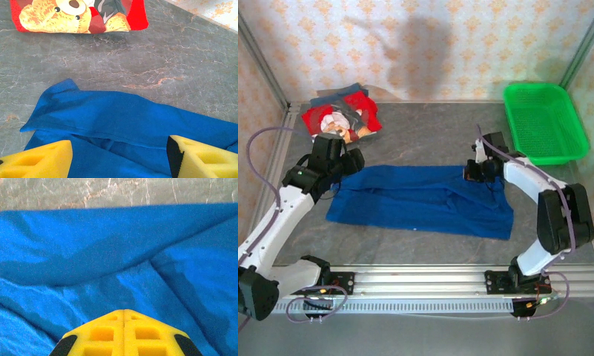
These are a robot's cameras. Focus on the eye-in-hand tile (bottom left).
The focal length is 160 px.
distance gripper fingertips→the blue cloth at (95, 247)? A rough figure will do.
4 inches
